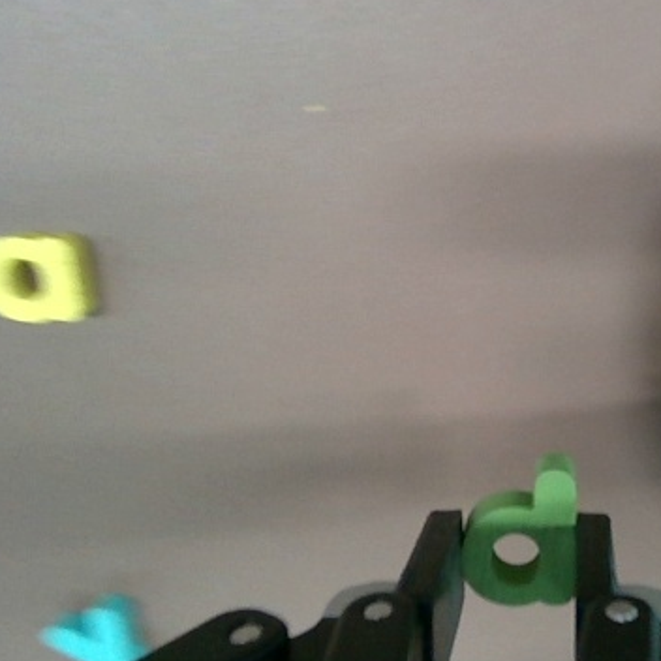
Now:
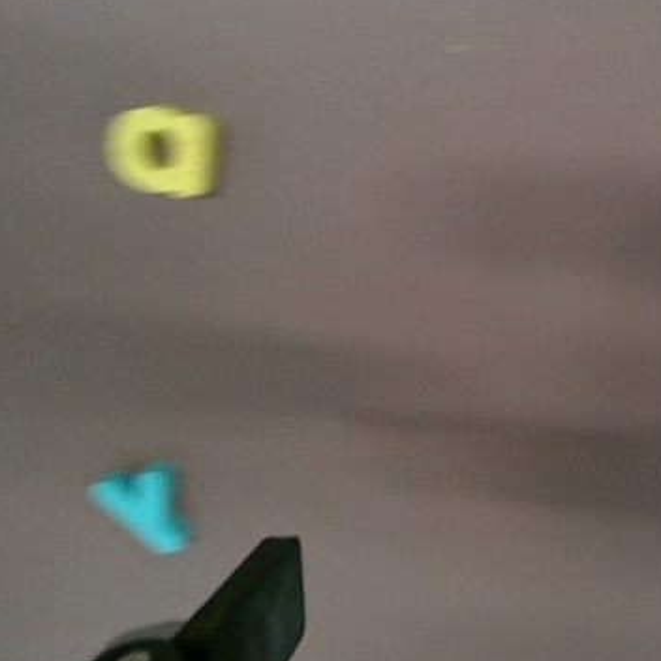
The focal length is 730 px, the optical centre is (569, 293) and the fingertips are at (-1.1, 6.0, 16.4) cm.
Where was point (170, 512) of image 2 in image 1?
[134, 645]
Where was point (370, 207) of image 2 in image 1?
[264, 288]
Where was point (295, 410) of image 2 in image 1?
[237, 512]
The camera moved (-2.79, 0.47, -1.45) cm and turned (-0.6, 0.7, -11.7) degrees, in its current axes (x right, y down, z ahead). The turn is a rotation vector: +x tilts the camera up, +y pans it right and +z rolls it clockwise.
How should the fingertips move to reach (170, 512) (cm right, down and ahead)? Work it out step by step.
Same point in image 1: (134, 645)
Lens distortion: small
Corrected for the turn = (134, 645) rotated by (0.6, -0.7, 11.7) degrees = (62, 542)
Parallax in x = 62 - 170 = -108 px
Pixels from centre = 62 - 569 = -507 px
Depth = (focal length × move right - pixels from centre × move ahead) / parallax = (730 × (-2.79) - (-507) × (-1.45)) / (-108) = (-2036.7 - 735.15) / (-108) = -2771.85 / (-108) = 25.7 cm
Right of the camera ≈ -14.3 cm
Down from the camera ≈ 7.8 cm
Offset = (right, down, depth) - fingertips = (-14.3, 7.8, 25.7) - (-1.1, 6.0, 16.4) = (-13.2, 1.8, 9.3) cm
Between the fingers? no
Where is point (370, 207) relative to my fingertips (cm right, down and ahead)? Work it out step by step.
Same point in image 1: (264, 288)
Lens distortion: small
Corrected for the turn = (264, 288) rotated by (0.6, -0.7, 11.7) degrees = (262, 217)
Parallax in x = 262 - 370 = -108 px
Pixels from centre = 262 - 569 = -307 px
Depth = (focal length × move right - pixels from centre × move ahead) / parallax = (730 × (-2.79) - (-307) × (-1.45)) / (-108) = (-2036.7 - 445.15) / (-108) = -2481.85 / (-108) = 23.0 cm
Right of the camera = (x - centre x) × depth / focal length = (370 - 569) × 23.0 / 730 = -6.3 cm
Down from the camera = (y - centre y) × depth / focal length = (207 - 293) × 23.0 / 730 = -2.7 cm
Offset = (right, down, depth) - fingertips = (-6.3, -2.7, 23.0) - (-1.1, 6.0, 16.4) = (-5.2, -8.7, 6.6) cm
Between the fingers? no
